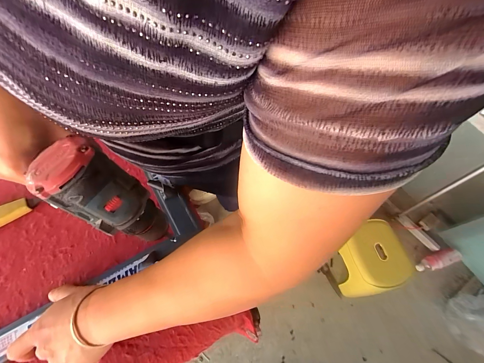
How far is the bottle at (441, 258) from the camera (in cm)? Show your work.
Edge pixels: (416, 269), (459, 252)
Physical size: about 22.5 cm
Size in the image = sqrt((459 - 416)^2 + (269 - 252)^2) = 46 px
Focal length: about 240 px
Distance = focal length * physical size / size in the image = 240 * 22.5 / 46 = 117.4 cm
